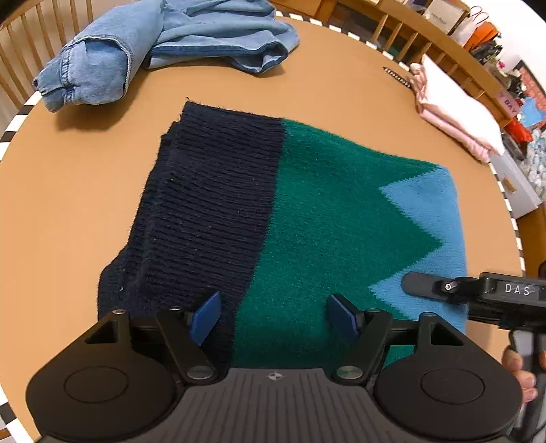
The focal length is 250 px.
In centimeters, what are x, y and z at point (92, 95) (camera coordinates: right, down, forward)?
(-16.0, -12.4, 15.2)

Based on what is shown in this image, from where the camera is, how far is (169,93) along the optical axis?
0.721 feet

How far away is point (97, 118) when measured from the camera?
192 mm

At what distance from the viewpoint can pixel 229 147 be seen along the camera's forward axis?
163 millimetres

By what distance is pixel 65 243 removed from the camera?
16.9cm

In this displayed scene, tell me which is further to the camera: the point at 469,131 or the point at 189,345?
the point at 469,131

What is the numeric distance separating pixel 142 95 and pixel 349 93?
25.6cm

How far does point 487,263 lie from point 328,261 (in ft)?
0.886

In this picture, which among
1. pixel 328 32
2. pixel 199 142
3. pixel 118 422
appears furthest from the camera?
pixel 328 32

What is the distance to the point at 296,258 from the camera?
0.167 meters

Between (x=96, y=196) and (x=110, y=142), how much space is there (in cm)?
5.4

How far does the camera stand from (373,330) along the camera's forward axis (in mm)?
82

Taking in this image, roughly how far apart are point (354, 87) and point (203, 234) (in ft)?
0.990

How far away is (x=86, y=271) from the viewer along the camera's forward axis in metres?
0.168

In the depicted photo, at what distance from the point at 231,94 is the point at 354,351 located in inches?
10.27

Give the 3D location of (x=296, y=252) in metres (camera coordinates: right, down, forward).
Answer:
(0.013, 0.010, 0.168)

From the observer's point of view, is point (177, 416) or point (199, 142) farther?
point (199, 142)

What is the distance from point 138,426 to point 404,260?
0.688 feet

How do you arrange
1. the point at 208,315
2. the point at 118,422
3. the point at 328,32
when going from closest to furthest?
the point at 118,422
the point at 208,315
the point at 328,32

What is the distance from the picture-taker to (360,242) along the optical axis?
0.186m

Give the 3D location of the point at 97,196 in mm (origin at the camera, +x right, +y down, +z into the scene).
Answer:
(-158, -36, 182)

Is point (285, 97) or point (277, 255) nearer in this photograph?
point (277, 255)

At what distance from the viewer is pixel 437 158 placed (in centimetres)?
29.8
